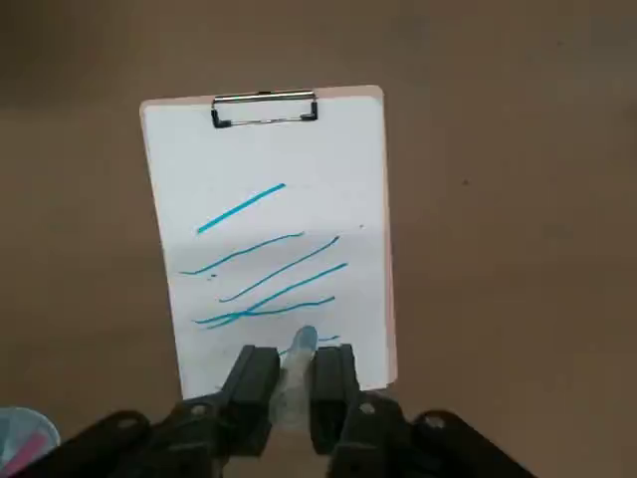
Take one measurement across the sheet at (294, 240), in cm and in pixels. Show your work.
Actual size ≈ 22.0 cm
Edge pixels: (163, 248), (389, 236)
Size in pixels = √((389 - 163)² + (248 - 236)²) = 226 px
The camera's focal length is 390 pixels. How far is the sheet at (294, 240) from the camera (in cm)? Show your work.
Depth = focal length × actual size / size in pixels = 390 × 22.0 / 226 = 38.0 cm
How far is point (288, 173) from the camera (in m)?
0.364
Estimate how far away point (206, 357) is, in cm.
38.7
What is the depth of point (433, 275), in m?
0.406
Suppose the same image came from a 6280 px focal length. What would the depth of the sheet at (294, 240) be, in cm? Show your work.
Depth = focal length × actual size / size in pixels = 6280 × 22.0 / 226 = 611.3 cm
